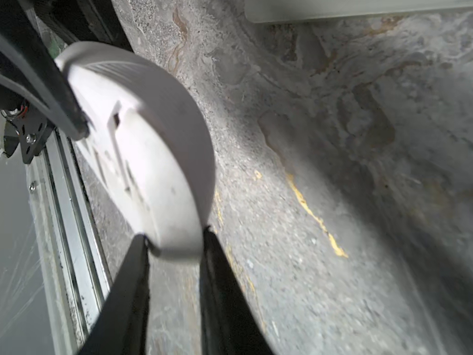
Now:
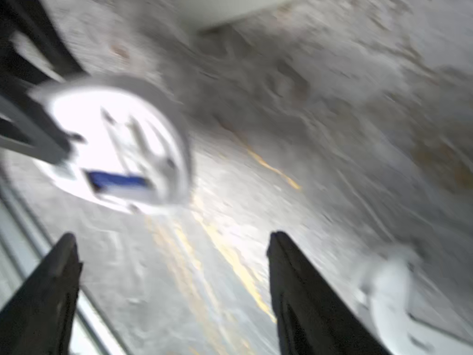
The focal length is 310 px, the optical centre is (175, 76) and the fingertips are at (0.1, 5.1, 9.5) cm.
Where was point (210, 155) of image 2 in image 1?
[245, 170]
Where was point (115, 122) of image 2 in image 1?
[115, 124]
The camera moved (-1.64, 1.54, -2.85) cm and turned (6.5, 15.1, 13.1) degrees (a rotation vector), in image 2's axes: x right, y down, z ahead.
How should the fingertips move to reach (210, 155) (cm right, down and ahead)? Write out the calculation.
Match in image 1: (245, 170)
Lens distortion: small
Corrected for the turn = (245, 170) rotated by (-6.5, -15.1, -13.1) degrees = (187, 196)
Parallax in y = 196 - 155 = 41 px
Pixels from centre = 196 - 76 = 120 px
Depth = (focal length * move down - pixels from centre * move ahead) / parallax = (310 * 1.54 - 120 * (-2.85)) / 41 = (477.4 - (-342)) / 41 = 819.4 / 41 = 20.0 cm
Right of the camera ≈ 2.3 cm
Down from the camera ≈ 4.7 cm
From the fingertips = (right, down, depth) - fingertips = (2.3, 4.7, 20.0) - (0.1, 5.1, 9.5) = (2.2, -0.4, 10.5) cm
Between the fingers? no
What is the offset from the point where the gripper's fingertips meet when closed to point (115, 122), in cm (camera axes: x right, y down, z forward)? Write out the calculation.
Match in image 1: (115, 124)
Lens distortion: small
Corrected for the turn = (115, 124) rotated by (-6.5, -15.1, -13.1) degrees = (40, 191)
Parallax in x = 40 - 115 = -75 px
Pixels from centre = 40 - 175 = -135 px
Depth = (focal length * move right - pixels from centre * move ahead) / parallax = (310 * (-1.64) - (-135) * (-2.85)) / (-75) = (-508.4 - 384.75) / (-75) = -893.15 / (-75) = 11.9 cm
Right of the camera ≈ -2.3 cm
Down from the camera ≈ 1.6 cm
From the fingertips = (right, down, depth) - fingertips = (-2.3, 1.6, 11.9) - (0.1, 5.1, 9.5) = (-2.4, -3.5, 2.4) cm
Between the fingers? no
